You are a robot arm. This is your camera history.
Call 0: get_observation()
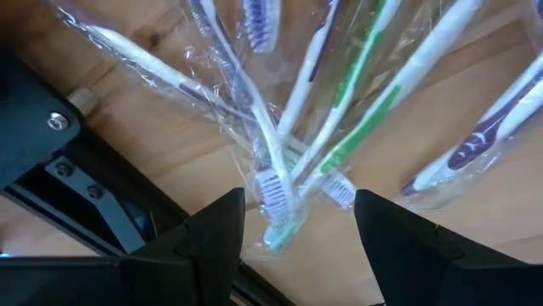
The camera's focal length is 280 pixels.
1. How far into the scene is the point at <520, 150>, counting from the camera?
166 mm.
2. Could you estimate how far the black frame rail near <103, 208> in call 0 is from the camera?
159 mm.
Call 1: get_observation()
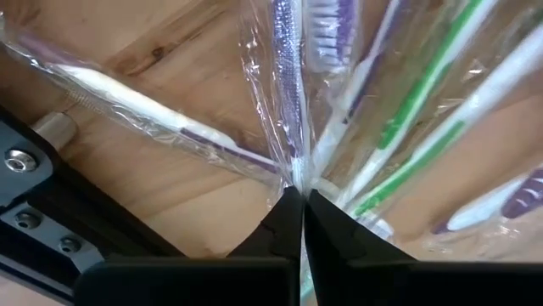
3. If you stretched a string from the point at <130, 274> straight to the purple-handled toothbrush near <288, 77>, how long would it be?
82 mm.
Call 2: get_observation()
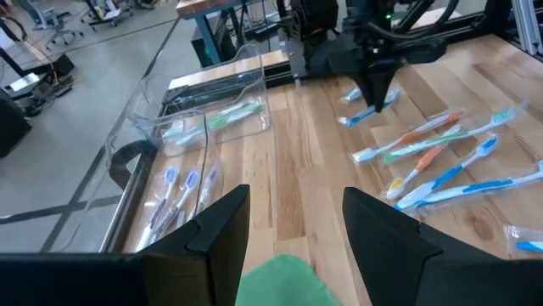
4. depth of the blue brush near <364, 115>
444 mm.
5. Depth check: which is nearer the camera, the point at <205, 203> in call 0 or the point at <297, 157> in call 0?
The point at <297, 157> in call 0.
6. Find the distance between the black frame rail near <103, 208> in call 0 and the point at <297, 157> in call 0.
117 mm.
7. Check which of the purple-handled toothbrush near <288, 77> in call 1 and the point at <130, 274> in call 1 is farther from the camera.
The purple-handled toothbrush near <288, 77> in call 1.
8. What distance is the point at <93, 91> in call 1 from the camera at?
99 mm.
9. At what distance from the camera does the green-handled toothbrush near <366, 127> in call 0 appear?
138 mm.
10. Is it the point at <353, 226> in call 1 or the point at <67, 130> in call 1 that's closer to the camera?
The point at <353, 226> in call 1.
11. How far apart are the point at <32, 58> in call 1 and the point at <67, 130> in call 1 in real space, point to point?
28 mm.
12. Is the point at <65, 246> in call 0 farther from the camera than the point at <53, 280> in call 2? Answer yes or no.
Yes.
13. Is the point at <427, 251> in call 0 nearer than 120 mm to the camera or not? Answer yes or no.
Yes.
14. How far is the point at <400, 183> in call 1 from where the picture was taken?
126 mm.
